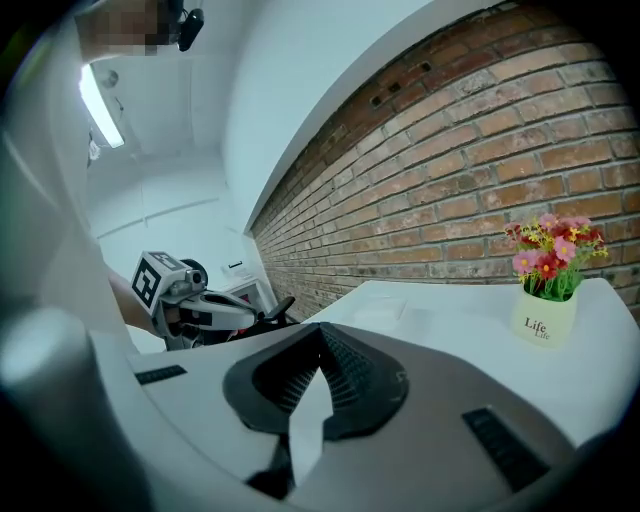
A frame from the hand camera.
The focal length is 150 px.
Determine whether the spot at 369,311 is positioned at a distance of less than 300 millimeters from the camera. No
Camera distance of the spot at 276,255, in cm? Estimated at 160.4 centimeters.
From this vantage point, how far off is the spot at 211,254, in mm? Around 1983 millimeters.
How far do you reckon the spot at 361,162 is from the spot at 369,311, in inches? Estimated: 20.1 inches.
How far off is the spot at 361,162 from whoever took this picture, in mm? The camera is 498 millimeters from the spot at 361,162.
